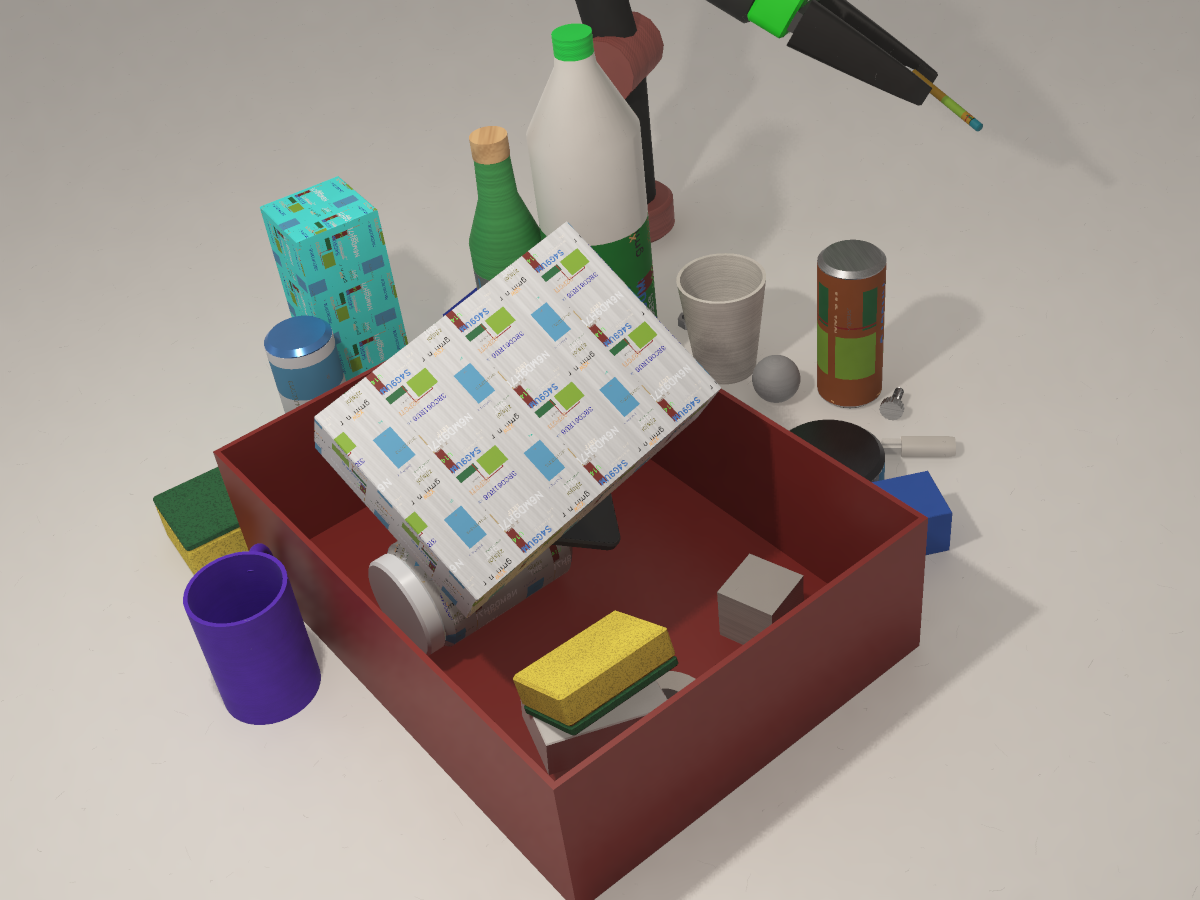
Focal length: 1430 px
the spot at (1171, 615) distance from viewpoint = 97.2 cm
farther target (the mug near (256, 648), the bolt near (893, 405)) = The bolt
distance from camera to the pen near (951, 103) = 117.7 cm
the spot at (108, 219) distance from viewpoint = 153.9 cm
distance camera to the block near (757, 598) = 96.0 cm
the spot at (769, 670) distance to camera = 85.8 cm
